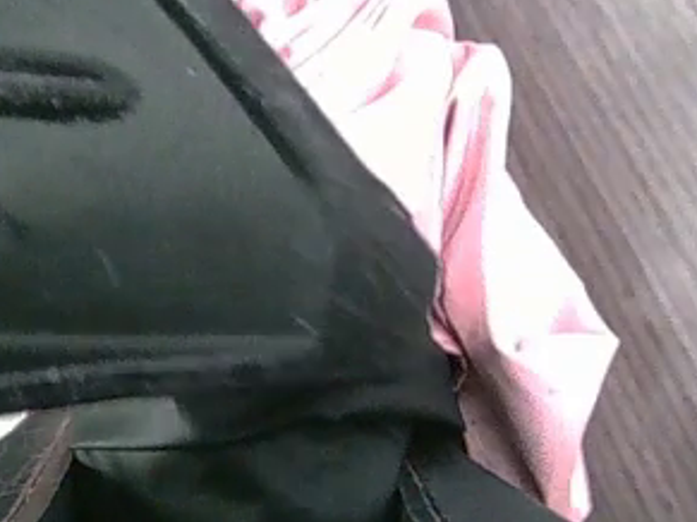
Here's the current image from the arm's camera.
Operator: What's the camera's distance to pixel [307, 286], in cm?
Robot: Maybe 8.1 cm.
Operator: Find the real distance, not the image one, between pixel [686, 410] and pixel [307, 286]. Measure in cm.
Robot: It's about 7.0 cm.
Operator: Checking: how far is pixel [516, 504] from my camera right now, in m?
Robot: Its depth is about 0.092 m.
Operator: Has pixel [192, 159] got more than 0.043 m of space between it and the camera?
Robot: Yes.
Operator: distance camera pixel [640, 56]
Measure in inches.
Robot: That's 5.3 in.
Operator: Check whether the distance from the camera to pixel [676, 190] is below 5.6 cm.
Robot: No.
